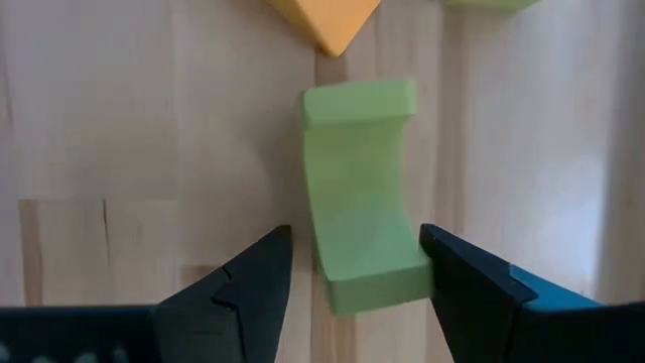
Robot, how far forward along the tool axis is the orange block at (325, 18) from your fingertips?
Approx. 10 millimeters
In the image, to point at the light green block at (360, 192), up or down for the end effector?
Up
Which way, up or down in the wrist camera picture, should the jaws move so they point straight at the orange block at (325, 18)?
Up
Looking at the image, is the orange block at (325, 18) situated on the gripper's left or right?
Left
